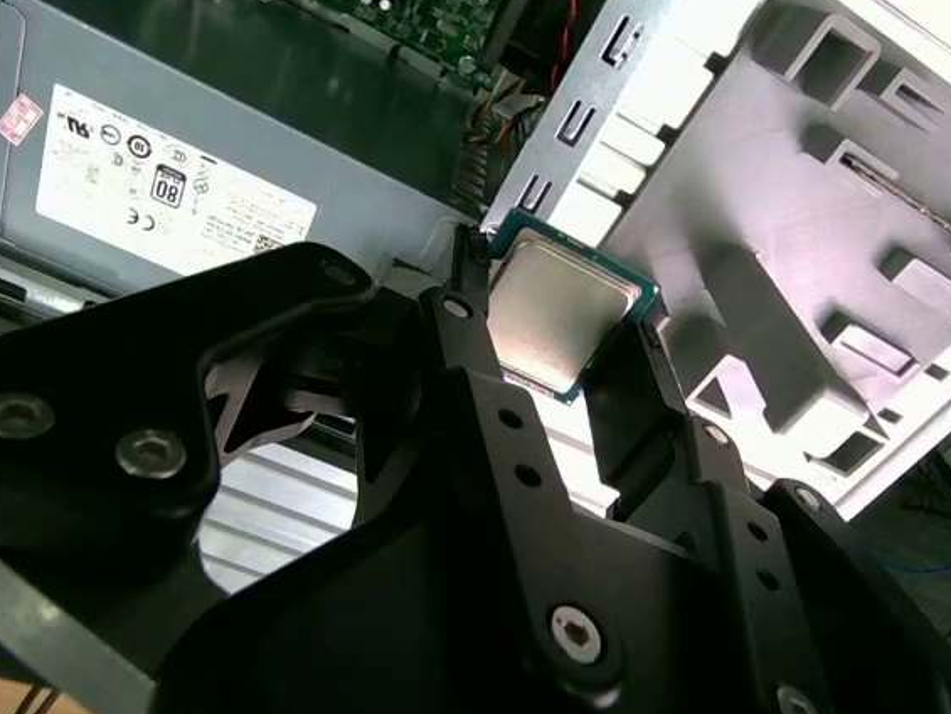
Q: Tell me the distance from the viewpoint to the grey fixture block at pixel (815, 49). A rough figure will do. Reply in plain English.
A: Close to 30 centimeters.
Q: Tell me the distance from the viewpoint to the white label at pixel (127, 184). A rough figure will do. Reply in plain English.
A: Close to 20 centimeters.
Q: What does the grey fixture block at pixel (815, 49) measure across? A rough figure will do. Reply in plain English.
A: I'd estimate 5 centimeters.
